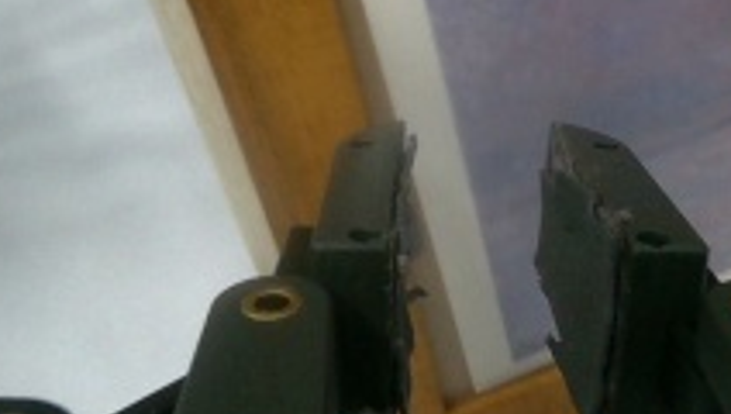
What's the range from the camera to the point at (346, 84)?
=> Approximately 0.124 meters.
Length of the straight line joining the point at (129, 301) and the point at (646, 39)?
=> Approximately 0.174 meters.
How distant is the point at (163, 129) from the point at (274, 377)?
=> Approximately 0.238 meters.
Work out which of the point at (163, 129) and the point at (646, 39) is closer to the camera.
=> The point at (646, 39).
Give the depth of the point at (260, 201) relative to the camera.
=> Approximately 0.110 meters.
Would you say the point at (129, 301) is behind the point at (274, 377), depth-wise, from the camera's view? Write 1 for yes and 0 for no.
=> 1
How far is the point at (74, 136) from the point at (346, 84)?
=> Approximately 0.197 meters.
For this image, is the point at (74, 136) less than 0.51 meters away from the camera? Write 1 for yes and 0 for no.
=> 1
